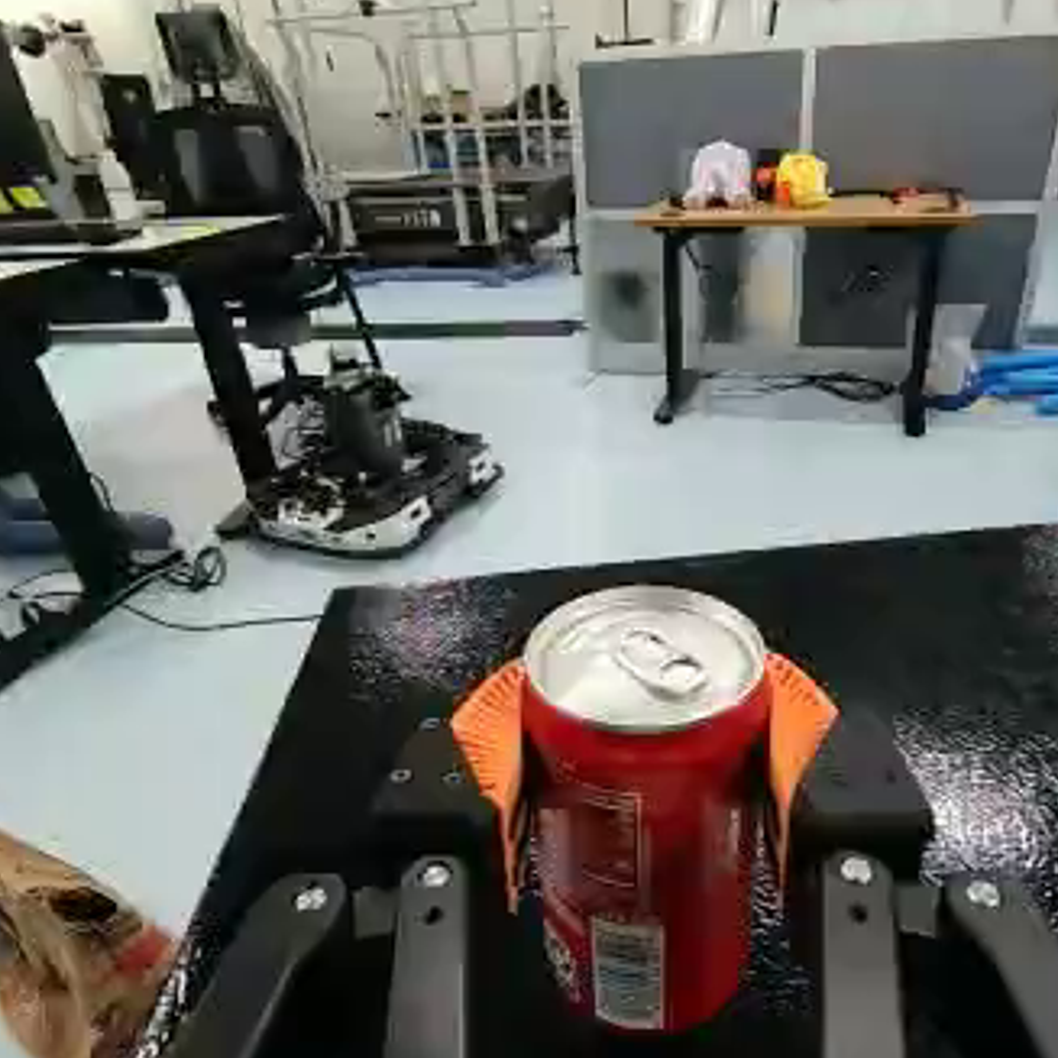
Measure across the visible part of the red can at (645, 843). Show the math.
Real span ≈ 10.8 cm
Endpoints: (645, 587), (645, 1027)
Apparent span = 1027 − 587 = 440 px
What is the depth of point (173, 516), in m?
2.344
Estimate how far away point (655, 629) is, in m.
0.182
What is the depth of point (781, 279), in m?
2.976
